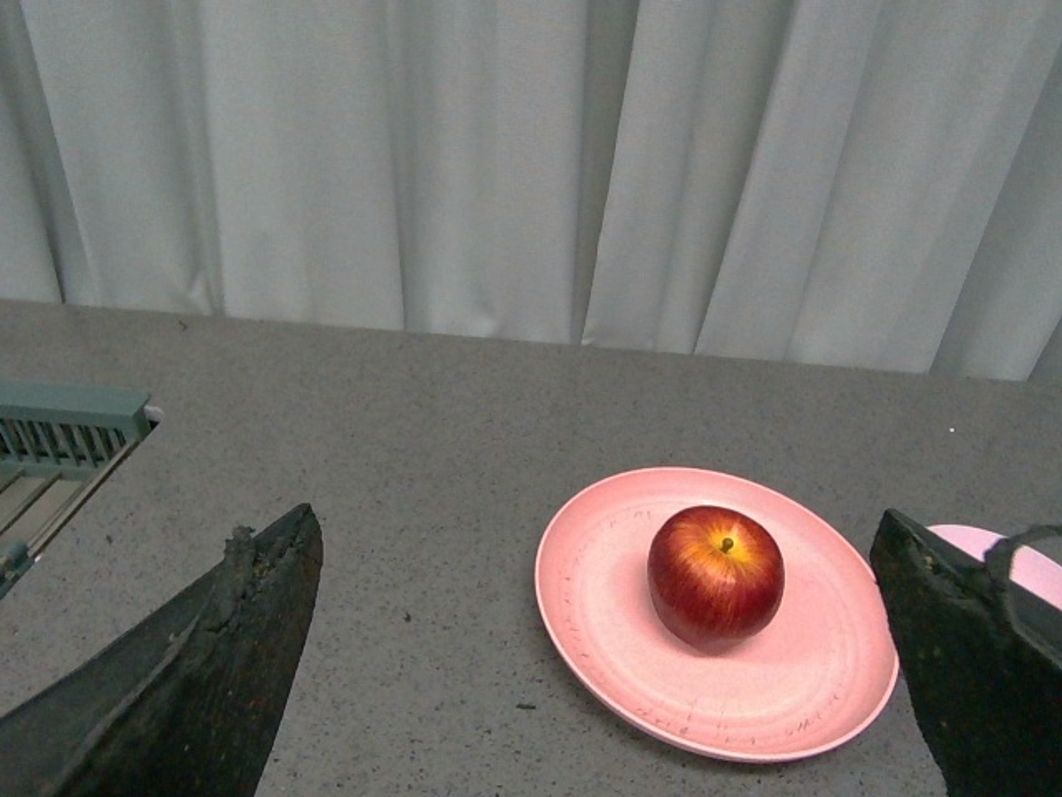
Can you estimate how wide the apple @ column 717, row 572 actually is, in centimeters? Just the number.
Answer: 8
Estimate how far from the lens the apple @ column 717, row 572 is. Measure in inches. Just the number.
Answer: 15
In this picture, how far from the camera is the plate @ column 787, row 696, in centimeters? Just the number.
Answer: 38
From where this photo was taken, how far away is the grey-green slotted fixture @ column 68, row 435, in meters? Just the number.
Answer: 0.59
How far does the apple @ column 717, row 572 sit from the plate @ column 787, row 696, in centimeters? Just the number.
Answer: 9
